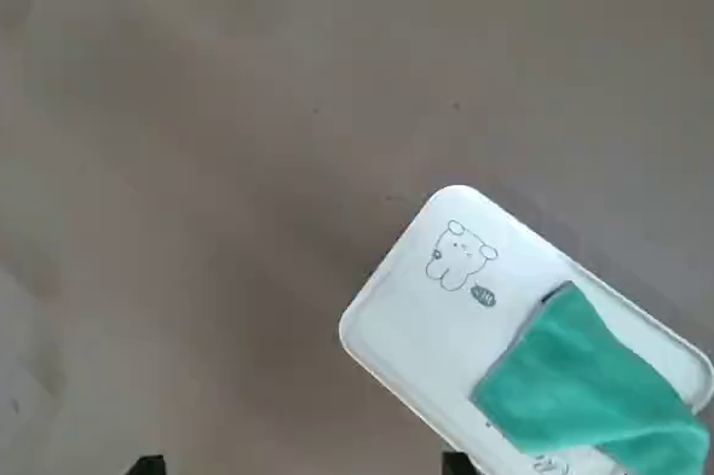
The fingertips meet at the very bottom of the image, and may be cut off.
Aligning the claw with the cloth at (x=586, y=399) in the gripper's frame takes 23 cm to the right and 7 cm down.
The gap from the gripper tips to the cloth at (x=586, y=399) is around 35 cm.
